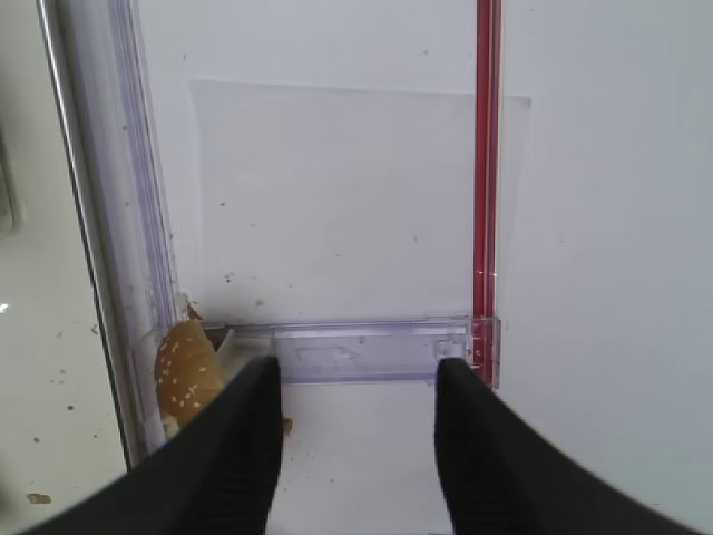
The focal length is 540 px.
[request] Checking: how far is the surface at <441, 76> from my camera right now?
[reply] 247 millimetres
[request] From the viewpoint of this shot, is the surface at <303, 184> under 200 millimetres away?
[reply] nope
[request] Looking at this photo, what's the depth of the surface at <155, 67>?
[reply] 250 millimetres
